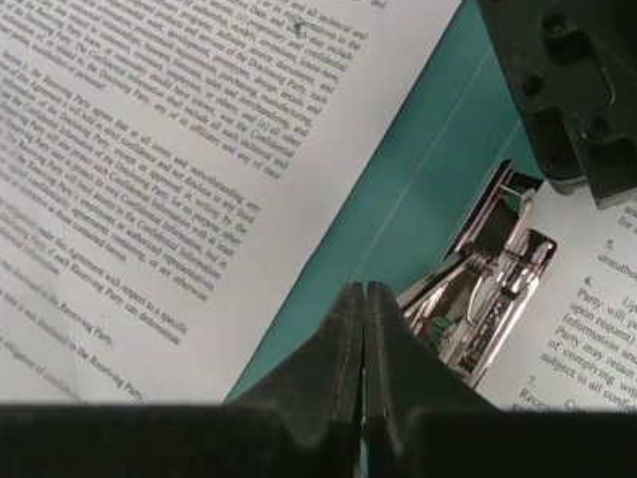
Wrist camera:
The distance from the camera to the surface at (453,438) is 3.2 cm.
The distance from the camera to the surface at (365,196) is 21.1 cm.
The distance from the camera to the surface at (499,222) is 19.6 cm.
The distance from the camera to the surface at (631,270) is 18.4 cm.
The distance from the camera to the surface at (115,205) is 23.5 cm.
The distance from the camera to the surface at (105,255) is 23.2 cm.
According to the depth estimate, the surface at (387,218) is 20.7 cm from the camera.
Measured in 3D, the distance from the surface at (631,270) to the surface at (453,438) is 17.5 cm.
